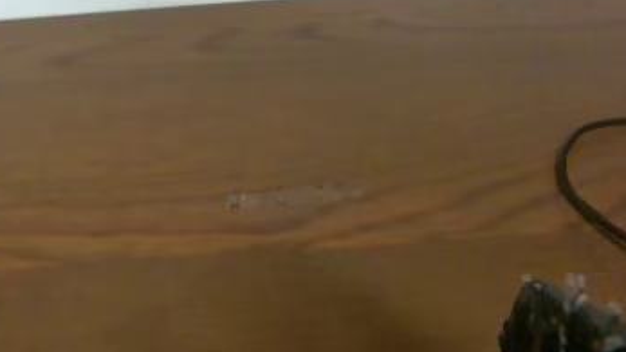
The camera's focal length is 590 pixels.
<question>Can you measure the point at x=340, y=29 to the point at x=20, y=197, in inches?</question>
<answer>13.1</answer>
<question>whats closer to the camera the point at x=20, y=197 or the point at x=152, y=111</question>
<answer>point at x=20, y=197</answer>
<question>Give me the depth of the point at x=340, y=29. Report lengths in inches.</question>
<answer>22.1</answer>
